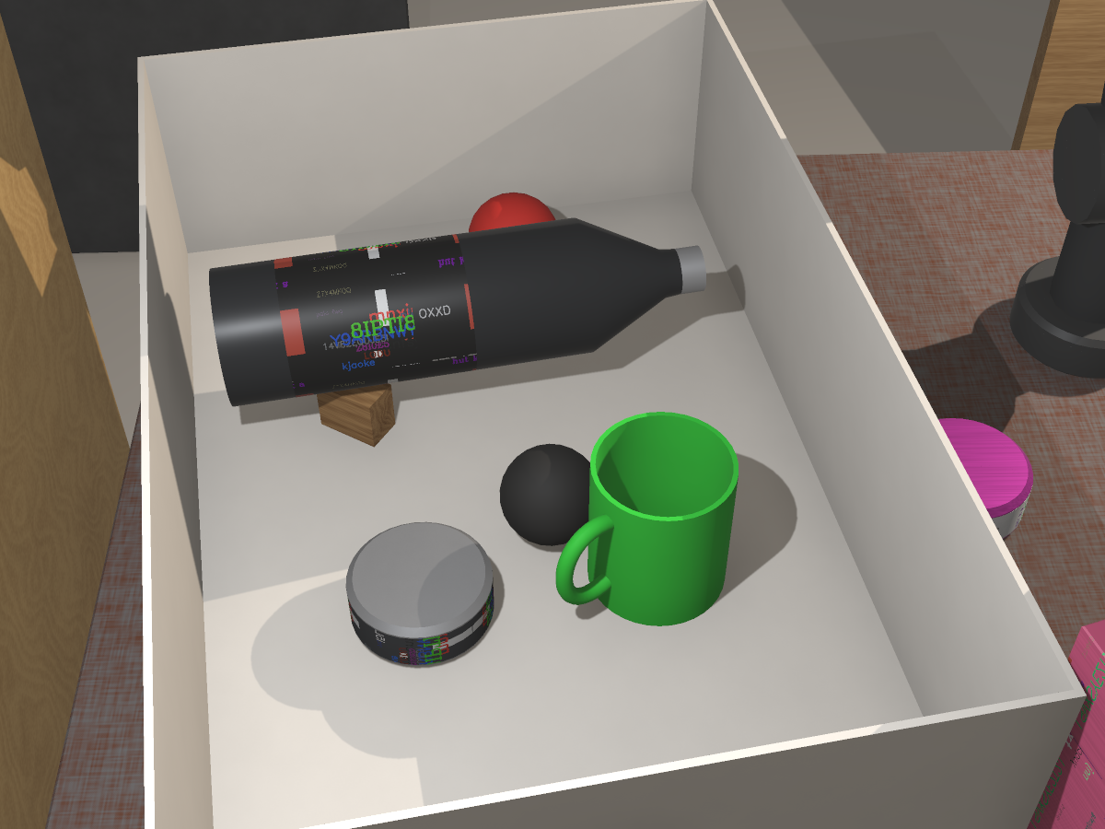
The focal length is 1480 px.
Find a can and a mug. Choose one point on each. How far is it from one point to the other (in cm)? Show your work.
Can: at (420, 593), depth ~ 84.5 cm
Mug: at (649, 549), depth ~ 82.3 cm
Offset in the image plane ~ 13.2 cm
Depth offset = 84.5 - 82.3 = 2.2 cm
Total distance = sqrt(offset in the image plane**2 + depth offset**2) = sqrt(13.2**2 + 2.2**2) = 13.4 cm
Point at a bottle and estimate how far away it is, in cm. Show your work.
Pixel: (435, 306)
Edges: (215, 338), (705, 268)
Span in the image = sqrt((705 - 215)**2 + (338 - 268)**2) = 495 px
Real span ~ 31.2 cm
Depth = focal length * real span / span in the image = 1480 * 31.2 / 495 = 93.3 cm
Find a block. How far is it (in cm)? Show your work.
Pixel: (359, 412)
Edges: (322, 424), (394, 413)
Span in the image = sqrt((394 - 322)**2 + (424 - 413)**2) = 73 px
Real span ~ 5.1 cm
Depth = focal length * real span / span in the image = 1480 * 5.1 / 73 = 103.4 cm
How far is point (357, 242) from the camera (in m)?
1.123
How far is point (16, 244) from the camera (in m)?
1.124
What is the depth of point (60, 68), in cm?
213.9
